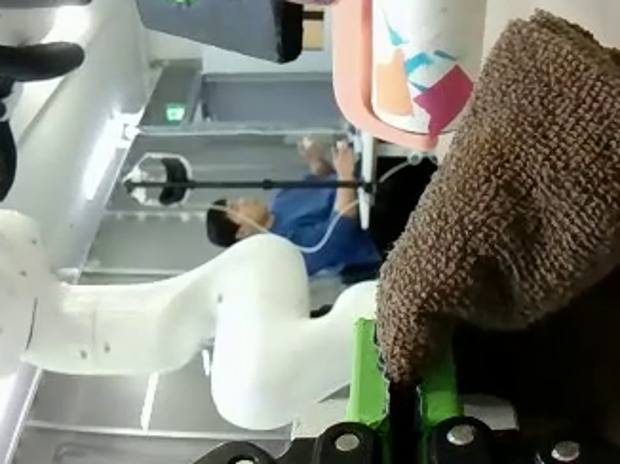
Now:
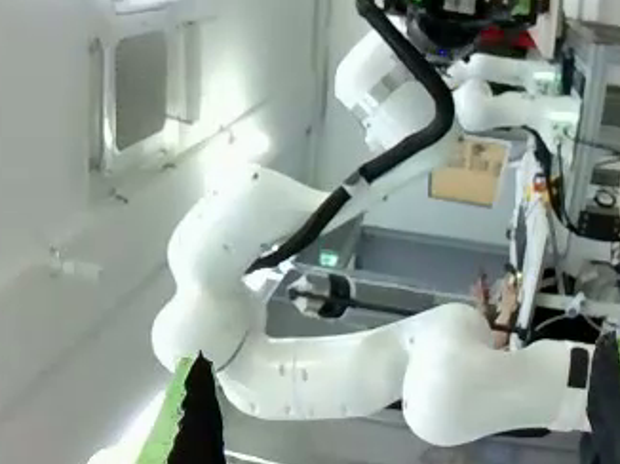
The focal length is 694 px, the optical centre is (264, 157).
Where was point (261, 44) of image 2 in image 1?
out of view
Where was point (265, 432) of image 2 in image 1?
hidden
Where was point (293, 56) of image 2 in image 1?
out of view
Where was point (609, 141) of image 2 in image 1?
out of view
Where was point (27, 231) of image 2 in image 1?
out of view
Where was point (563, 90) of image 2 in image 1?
out of view
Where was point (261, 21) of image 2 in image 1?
out of view
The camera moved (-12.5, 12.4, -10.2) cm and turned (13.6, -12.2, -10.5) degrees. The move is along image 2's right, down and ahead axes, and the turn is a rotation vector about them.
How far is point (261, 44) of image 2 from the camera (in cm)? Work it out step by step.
Match in image 1: out of view, so can't triangulate
Depth ≈ 464.6 cm
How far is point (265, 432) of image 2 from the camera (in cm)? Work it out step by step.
Match in image 1: hidden, so can't triangulate
Depth ≈ 379.3 cm
